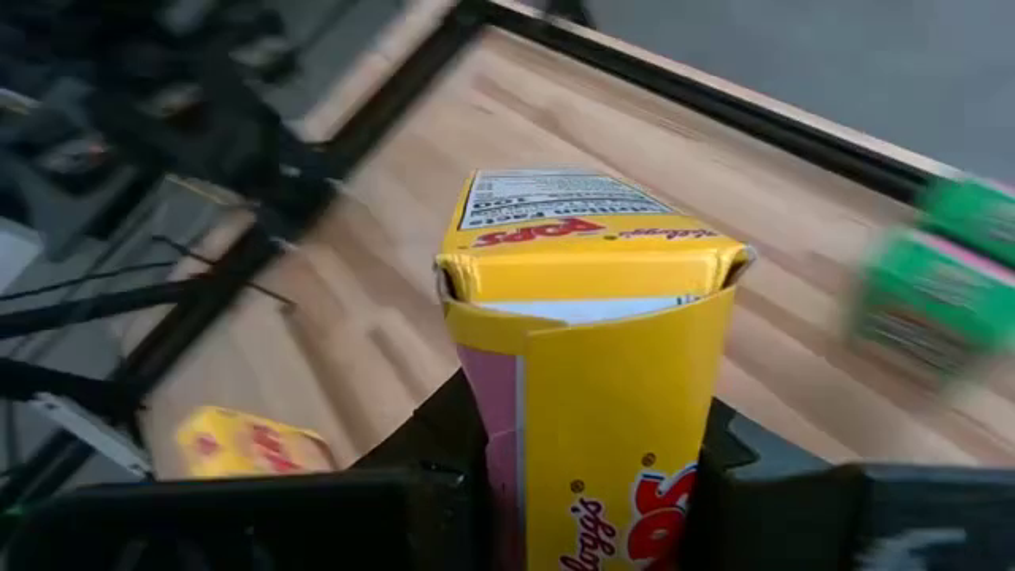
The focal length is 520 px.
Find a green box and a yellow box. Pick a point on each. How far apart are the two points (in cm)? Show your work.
Green box: pixel (936, 294), depth ~ 26.5 cm
Yellow box: pixel (595, 357), depth ~ 5.6 cm
Difference in the image plane ~ 20.9 cm
Depth difference = 26.5 - 5.6 = 20.9 cm
Total distance = sqrt(difference in the image plane**2 + depth difference**2) = sqrt(20.9**2 + 20.9**2) = 29.6 cm
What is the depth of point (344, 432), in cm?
50.0
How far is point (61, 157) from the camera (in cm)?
32.2
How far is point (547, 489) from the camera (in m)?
0.062
